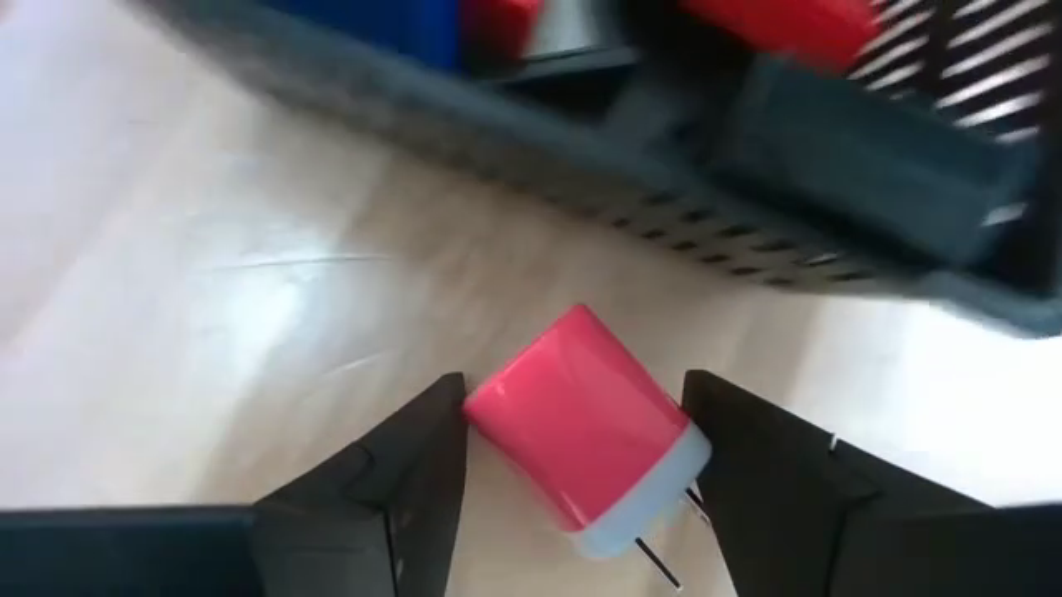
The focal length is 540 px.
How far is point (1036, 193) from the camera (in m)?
0.077
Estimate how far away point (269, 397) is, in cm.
11.3
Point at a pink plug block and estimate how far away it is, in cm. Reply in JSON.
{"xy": [573, 412], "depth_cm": 8.7}
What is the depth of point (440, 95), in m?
0.072
